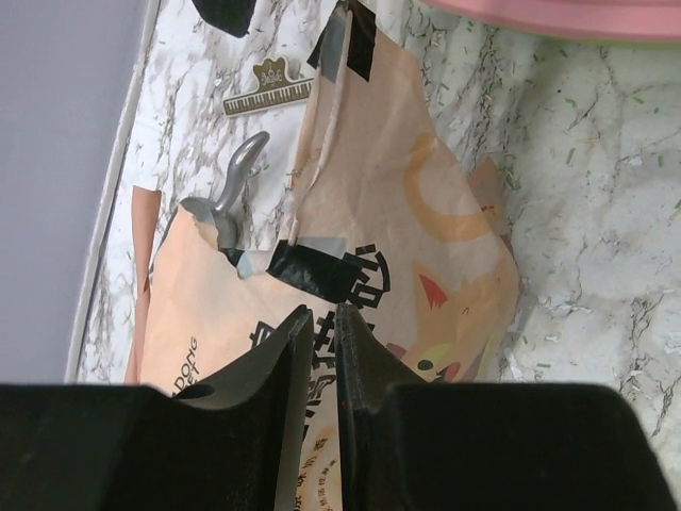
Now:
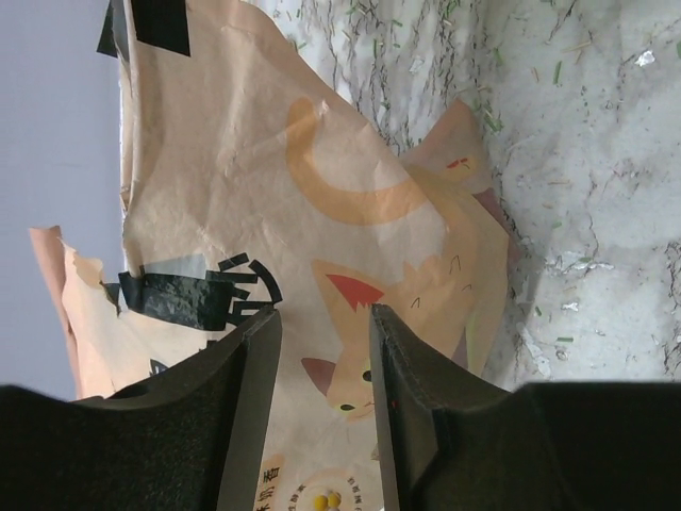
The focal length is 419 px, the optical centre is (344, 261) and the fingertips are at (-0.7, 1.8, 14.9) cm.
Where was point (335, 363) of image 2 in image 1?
[406, 350]
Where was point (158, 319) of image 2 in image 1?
[289, 285]
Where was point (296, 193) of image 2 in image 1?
[406, 204]
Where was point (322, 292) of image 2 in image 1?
[415, 288]
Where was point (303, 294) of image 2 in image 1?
[403, 288]
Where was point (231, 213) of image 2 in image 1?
[370, 210]
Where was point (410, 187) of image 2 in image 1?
[481, 218]
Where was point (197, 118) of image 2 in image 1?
[362, 129]
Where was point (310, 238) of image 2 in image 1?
[413, 243]
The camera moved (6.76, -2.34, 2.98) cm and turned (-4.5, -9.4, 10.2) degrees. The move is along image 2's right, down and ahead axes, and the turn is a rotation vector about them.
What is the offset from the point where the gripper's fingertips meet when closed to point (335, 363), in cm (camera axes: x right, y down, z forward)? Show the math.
Match in image 1: (406, 350)
Lens distortion: small
Corrected for the turn = (406, 350) rotated by (4.5, 9.4, -10.2) degrees = (490, 300)
Shift in x = 490 − 335 = 155 px
Pixels from centre = 490 − 344 = 146 px
Depth = (focal length × move right − pixels from centre × move ahead) / shift = (419 × 6.76 − 146 × 2.98) / 155 = (2832.44 − 435.08) / 155 = 2397.36 / 155 = 15.5 cm
Right of the camera = (x − centre x) × depth / focal length = (335 − 344) × 15.5 / 419 = -0.3 cm
Down from the camera = (y − centre y) × depth / focal length = (363 − 261) × 15.5 / 419 = 3.8 cm
From the fingertips = (right, down, depth) − fingertips = (-0.3, 3.8, 15.5) − (-0.7, 1.8, 14.9) = (0.4, 2.0, 0.6) cm
Is that point where the fingertips would close? maybe
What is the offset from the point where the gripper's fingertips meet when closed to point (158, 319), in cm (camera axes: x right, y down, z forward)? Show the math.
Match in image 1: (289, 285)
Lens distortion: small
Corrected for the turn = (289, 285) rotated by (4.5, 9.4, -10.2) degrees = (360, 255)
Shift in x = 360 − 158 = 202 px
Pixels from centre = 360 − 344 = 16 px
Depth = (focal length × move right − pixels from centre × move ahead) / shift = (419 × 6.76 − 16 × 2.98) / 202 = (2832.44 − 47.68) / 202 = 2784.76 / 202 = 13.8 cm
Right of the camera = (x − centre x) × depth / focal length = (158 − 344) × 13.8 / 419 = -6.1 cm
Down from the camera = (y − centre y) × depth / focal length = (319 − 261) × 13.8 / 419 = 1.9 cm
From the fingertips = (right, down, depth) − fingertips = (-6.1, 1.9, 13.8) − (-0.7, 1.8, 14.9) = (-5.4, 0.1, -1.1) cm
Is that point where the fingertips would close? no
